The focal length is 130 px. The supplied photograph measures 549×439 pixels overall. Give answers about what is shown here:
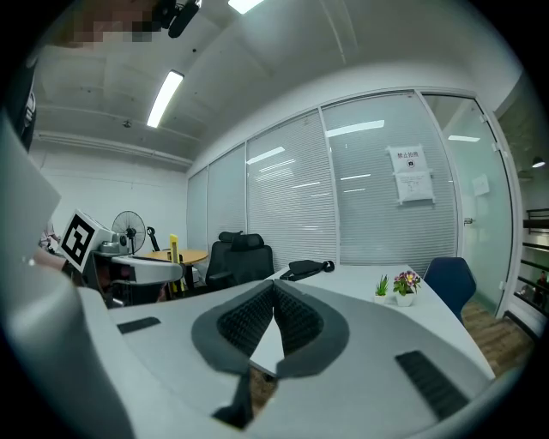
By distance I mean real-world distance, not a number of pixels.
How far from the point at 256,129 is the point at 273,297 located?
2028mm

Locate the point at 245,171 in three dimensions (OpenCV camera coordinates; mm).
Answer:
(-384, -637, 1674)

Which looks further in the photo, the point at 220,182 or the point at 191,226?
the point at 191,226

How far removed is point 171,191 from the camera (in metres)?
2.679

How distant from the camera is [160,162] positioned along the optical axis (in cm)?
249.4

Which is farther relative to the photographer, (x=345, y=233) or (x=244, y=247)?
(x=244, y=247)

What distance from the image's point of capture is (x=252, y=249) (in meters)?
1.329

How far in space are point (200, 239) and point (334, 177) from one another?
8.392ft

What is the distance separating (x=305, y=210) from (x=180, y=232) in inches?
120.60

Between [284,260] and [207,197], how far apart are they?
1856 millimetres

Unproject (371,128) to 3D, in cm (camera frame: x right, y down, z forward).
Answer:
(86.7, -80.6, 86.0)

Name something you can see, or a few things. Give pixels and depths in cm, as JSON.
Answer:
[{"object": "yellow knife", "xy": [173, 249], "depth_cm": 17.3}]

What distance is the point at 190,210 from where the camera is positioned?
2748 millimetres

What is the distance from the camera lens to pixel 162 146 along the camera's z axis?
7.851 feet

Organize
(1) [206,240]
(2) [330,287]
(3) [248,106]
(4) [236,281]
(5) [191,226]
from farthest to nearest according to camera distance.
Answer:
(5) [191,226]
(1) [206,240]
(3) [248,106]
(4) [236,281]
(2) [330,287]

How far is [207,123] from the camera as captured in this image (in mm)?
2482

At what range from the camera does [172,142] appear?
2591mm

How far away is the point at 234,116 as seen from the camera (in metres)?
1.945
